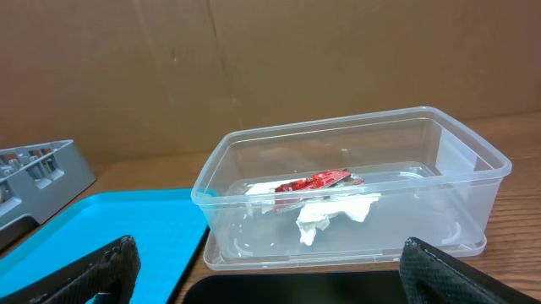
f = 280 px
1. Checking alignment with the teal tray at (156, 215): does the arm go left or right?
left
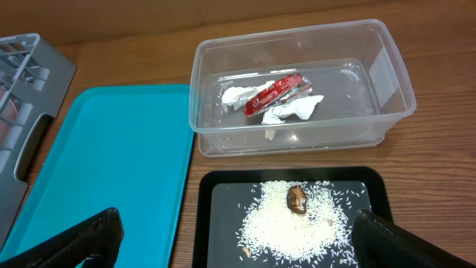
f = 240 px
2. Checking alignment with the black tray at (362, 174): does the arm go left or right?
right
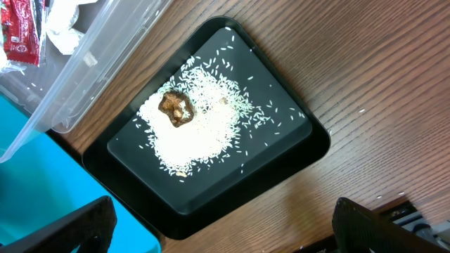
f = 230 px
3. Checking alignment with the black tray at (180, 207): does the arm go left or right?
left
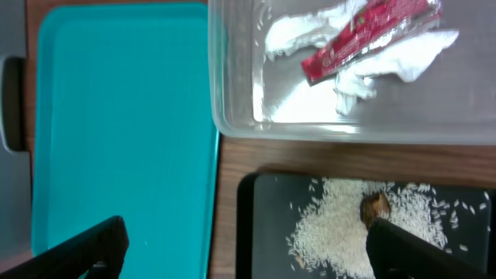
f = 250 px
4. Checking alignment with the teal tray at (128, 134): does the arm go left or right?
left
